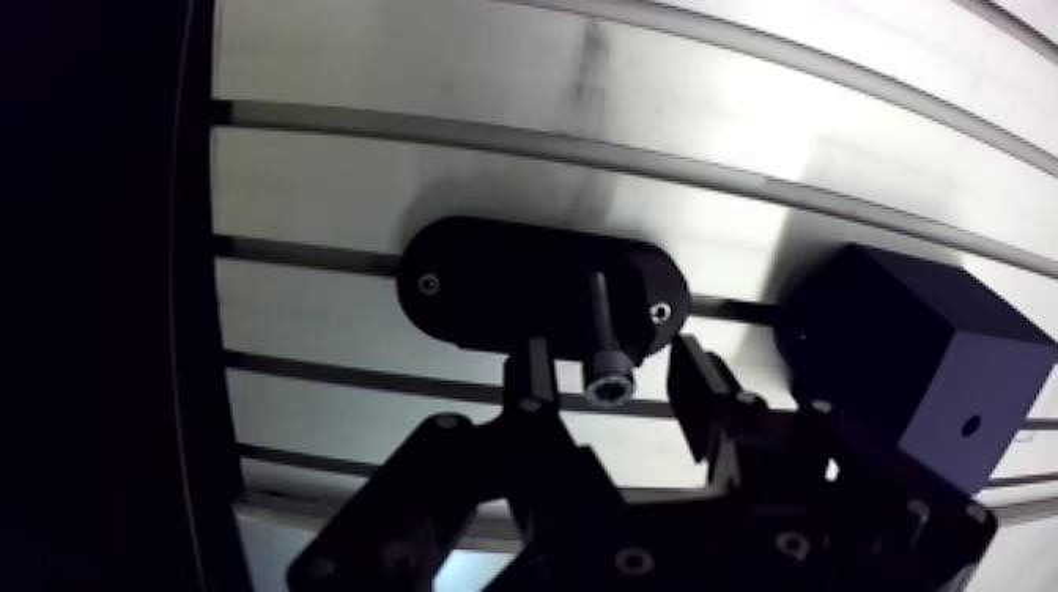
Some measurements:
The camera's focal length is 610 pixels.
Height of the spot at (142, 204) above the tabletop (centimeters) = 2.3
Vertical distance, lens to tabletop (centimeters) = 19.4
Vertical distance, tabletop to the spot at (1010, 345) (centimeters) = 7.0
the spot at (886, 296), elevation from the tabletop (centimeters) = 3.4
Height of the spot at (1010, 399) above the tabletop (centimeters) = 7.1
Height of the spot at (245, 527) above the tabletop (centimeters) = 1.6
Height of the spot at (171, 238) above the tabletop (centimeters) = 2.0
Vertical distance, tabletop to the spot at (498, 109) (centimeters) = 0.0
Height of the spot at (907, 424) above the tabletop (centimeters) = 7.0
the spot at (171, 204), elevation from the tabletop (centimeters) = 1.8
